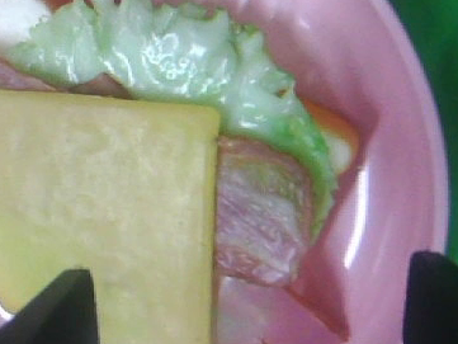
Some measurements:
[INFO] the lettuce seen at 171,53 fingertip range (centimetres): 8.7
